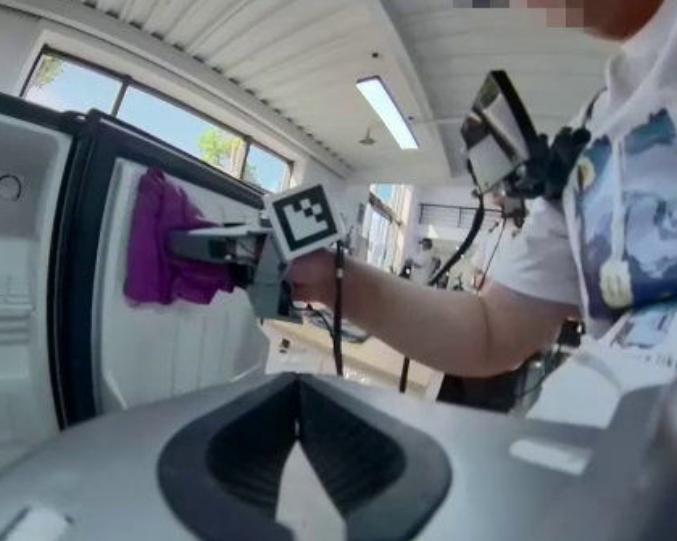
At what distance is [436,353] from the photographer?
0.968ft

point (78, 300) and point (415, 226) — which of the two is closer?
point (78, 300)

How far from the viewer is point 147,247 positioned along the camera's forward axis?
19.7 cm

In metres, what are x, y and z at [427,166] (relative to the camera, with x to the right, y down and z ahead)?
(1.400, -1.557, 3.526)

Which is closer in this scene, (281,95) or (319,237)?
(319,237)

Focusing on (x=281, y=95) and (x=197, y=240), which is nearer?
(x=197, y=240)

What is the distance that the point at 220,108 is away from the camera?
2115 mm

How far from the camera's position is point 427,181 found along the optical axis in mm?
3544

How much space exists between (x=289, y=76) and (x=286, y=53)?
0.313 m

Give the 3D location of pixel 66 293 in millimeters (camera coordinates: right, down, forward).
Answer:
(-220, 23, 125)

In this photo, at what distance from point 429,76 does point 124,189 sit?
94.27 inches

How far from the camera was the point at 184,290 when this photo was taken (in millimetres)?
248

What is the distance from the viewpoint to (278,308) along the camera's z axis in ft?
0.860

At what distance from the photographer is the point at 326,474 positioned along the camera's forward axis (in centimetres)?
9.0

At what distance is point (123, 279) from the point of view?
17.6 centimetres

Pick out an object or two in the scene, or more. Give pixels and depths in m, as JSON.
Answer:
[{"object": "cloth", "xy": [160, 258], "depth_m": 0.217}]

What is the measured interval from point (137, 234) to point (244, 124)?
3.011 m

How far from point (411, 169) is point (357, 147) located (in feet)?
3.030
